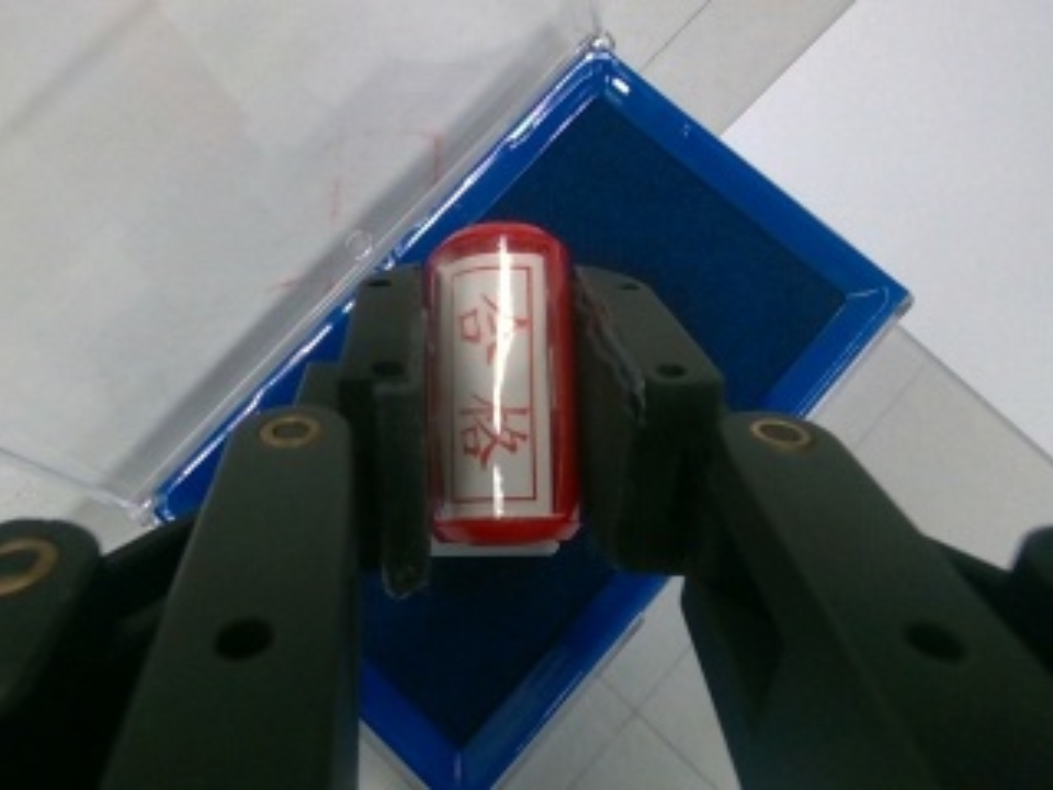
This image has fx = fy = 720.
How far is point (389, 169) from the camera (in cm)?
16.4
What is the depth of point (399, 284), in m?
0.11
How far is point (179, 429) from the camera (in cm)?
15.4
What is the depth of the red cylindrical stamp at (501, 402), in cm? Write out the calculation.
Physical size ≈ 4.7 cm
Endpoints: (496, 225), (506, 547)
Size in pixels = √((506 − 496)² + (547 − 225)²) = 322 px
Distance = focal length × physical size / size in pixels = 720 × 4.7 / 322 = 10.5 cm
